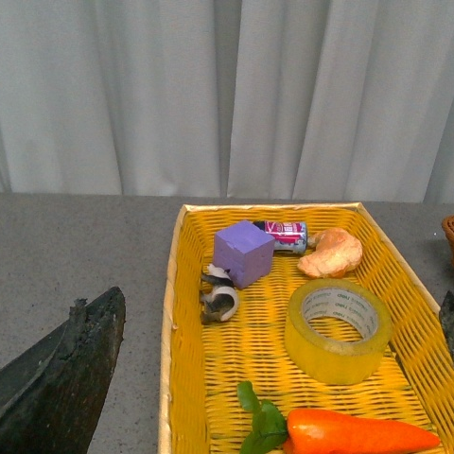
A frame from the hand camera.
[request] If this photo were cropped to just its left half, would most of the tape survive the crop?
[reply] no
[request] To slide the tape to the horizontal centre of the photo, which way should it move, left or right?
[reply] left
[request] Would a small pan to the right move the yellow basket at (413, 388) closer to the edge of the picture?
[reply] no
